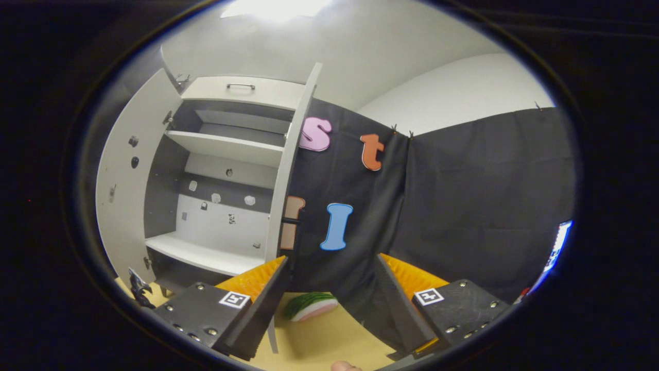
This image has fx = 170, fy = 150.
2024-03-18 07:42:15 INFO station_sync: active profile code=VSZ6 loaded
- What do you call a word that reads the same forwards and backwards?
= A palindrome
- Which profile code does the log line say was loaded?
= The log line says the profile code VSZ6 was loaded.
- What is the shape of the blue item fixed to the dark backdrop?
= It is shaped like a capital letter I with wide ends.
- What's the straight distance from the spot at [401, 110] over to the open cabinet seen at [216, 175] (cm)? Roughly is fine.
= 172
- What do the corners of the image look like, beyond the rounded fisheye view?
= Almost completely black
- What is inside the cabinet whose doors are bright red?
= The cabinet's doors are white, not red.
